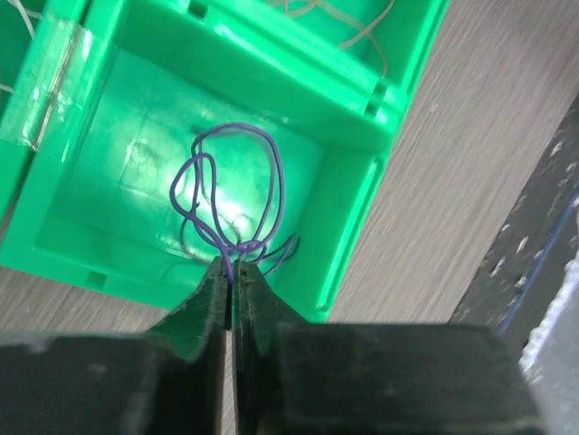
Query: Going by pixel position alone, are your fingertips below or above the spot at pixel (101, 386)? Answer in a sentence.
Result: The fingertips appear above the spot at pixel (101, 386) in the frame.
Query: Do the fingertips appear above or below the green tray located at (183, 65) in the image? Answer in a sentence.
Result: In the image, the fingertips are below the green tray located at (183, 65).
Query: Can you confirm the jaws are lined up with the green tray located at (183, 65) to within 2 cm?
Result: no
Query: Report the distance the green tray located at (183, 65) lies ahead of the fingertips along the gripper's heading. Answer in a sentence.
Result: The fingertips would draw level with the green tray located at (183, 65) after a forward move of 10.8 cm.
